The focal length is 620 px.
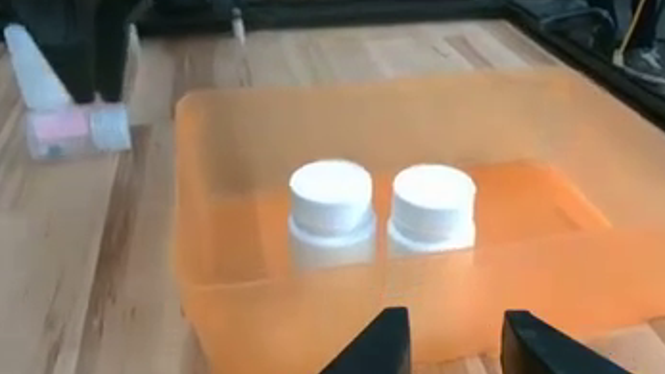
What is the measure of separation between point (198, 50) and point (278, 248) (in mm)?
353

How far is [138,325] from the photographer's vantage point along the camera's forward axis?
0.304 metres

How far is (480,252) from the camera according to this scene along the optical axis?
0.235 m

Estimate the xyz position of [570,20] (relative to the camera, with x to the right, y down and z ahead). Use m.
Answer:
(0.248, -0.174, 0.638)

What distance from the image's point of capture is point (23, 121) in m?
0.504

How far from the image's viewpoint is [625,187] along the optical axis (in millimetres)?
348

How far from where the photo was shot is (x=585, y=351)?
8.3 cm

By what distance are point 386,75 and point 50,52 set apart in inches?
11.46

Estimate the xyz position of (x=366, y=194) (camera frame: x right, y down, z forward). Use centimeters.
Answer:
(1.5, 0.3, 26.6)

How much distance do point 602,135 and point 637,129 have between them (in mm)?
31

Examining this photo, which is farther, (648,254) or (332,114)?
(332,114)

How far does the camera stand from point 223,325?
0.232 m

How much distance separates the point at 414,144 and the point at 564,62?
0.284m

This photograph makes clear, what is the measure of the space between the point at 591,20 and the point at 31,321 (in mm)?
573

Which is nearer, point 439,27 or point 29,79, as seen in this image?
point 29,79

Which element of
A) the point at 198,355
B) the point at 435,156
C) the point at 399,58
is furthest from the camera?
the point at 399,58

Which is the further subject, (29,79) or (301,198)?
(29,79)

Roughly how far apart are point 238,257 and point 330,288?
12.4cm

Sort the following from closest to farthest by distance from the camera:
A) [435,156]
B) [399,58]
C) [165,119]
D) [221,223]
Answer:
[221,223] → [435,156] → [165,119] → [399,58]

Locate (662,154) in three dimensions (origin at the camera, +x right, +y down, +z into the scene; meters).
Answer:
(0.178, -0.018, 0.320)

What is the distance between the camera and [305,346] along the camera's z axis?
247 millimetres

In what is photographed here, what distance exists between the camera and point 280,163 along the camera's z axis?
39.9 centimetres

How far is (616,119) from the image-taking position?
0.358 m
